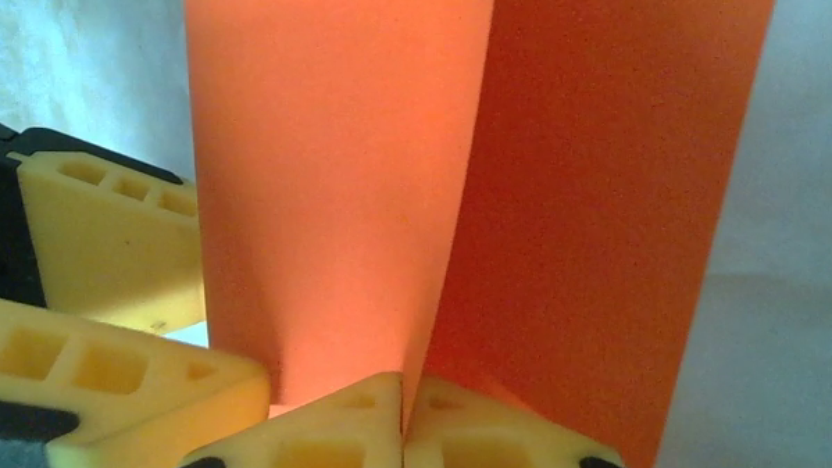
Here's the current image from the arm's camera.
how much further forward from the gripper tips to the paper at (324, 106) 0.7 inches.
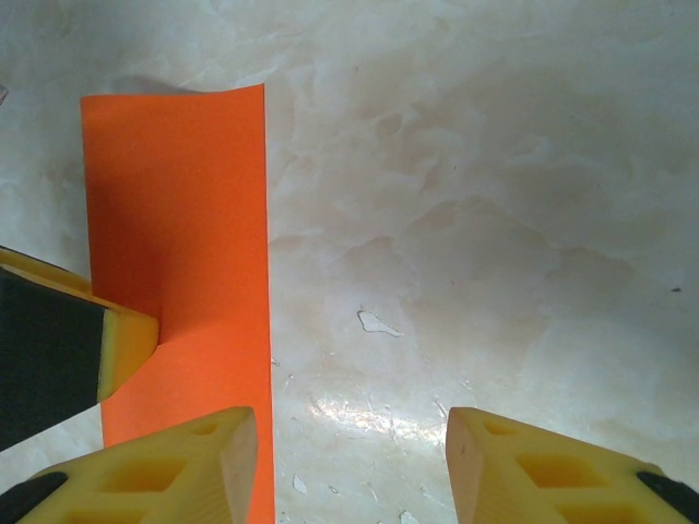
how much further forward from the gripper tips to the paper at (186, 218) 4.5 inches.
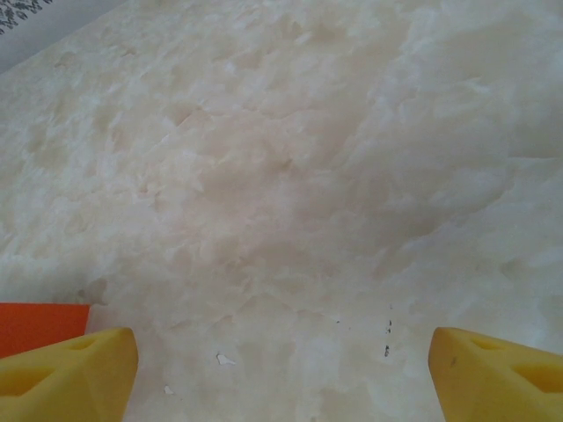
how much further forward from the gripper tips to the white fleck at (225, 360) 4.2 inches.
